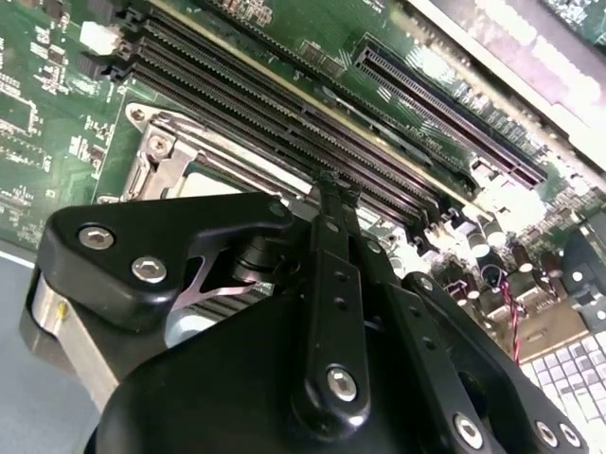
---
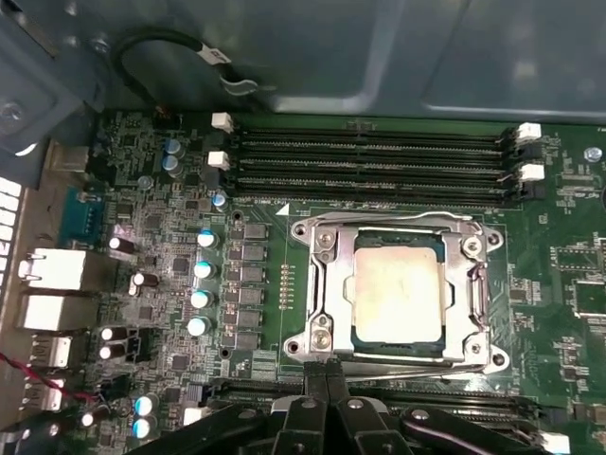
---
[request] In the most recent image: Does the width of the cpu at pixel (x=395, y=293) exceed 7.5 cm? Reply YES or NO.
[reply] NO
